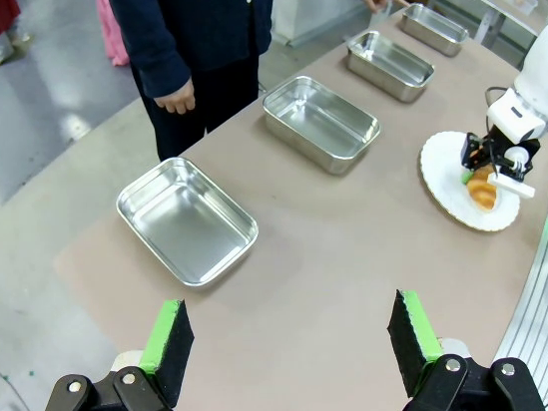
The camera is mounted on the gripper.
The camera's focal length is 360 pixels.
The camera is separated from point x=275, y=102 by 61.3 centimeters.
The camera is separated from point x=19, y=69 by 201.3 centimeters.
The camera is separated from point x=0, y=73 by 199.5 centimeters.
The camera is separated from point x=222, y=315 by 45.6 centimeters.
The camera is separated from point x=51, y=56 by 209.4 centimeters.
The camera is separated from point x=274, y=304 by 47.1 centimeters.
